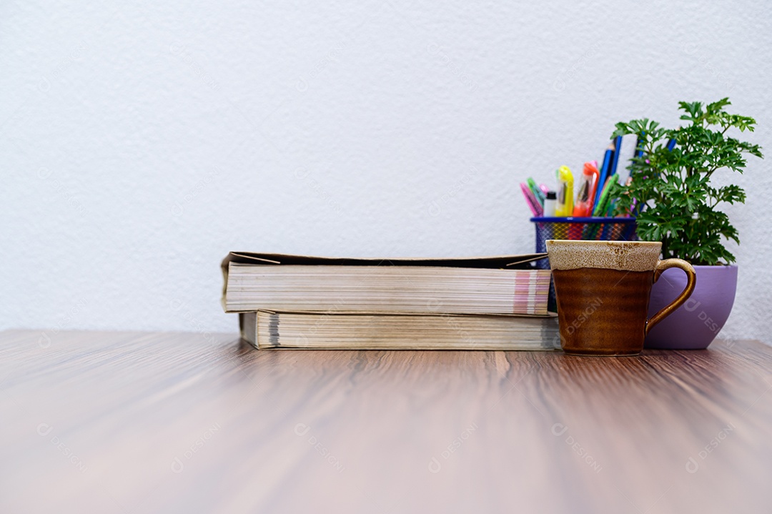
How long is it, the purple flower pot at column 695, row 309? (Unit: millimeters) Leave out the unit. 103
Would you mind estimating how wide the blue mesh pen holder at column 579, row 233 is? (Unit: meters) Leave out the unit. 0.089
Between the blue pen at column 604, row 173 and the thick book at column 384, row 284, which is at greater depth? blue pen
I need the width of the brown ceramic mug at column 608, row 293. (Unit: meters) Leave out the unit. 0.111
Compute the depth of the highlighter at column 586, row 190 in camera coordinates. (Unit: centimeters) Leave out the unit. 63.8
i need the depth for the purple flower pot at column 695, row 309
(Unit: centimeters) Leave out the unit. 61.3
